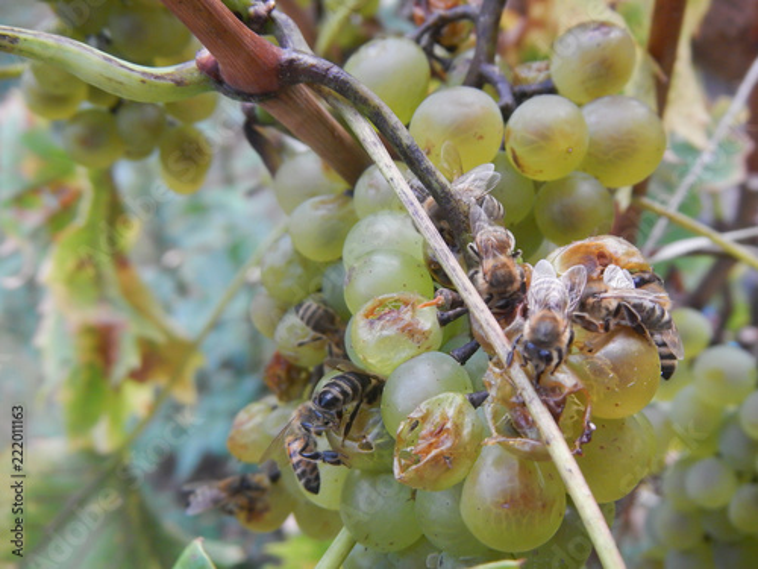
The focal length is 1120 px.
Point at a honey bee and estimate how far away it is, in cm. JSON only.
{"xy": [549, 316], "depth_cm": 13.7}
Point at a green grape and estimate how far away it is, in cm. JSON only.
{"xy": [511, 501], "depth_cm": 14.7}
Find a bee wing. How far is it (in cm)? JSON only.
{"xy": [575, 284], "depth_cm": 14.5}
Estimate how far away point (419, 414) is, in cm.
15.0
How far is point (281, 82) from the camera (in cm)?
16.7
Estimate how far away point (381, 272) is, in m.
0.162
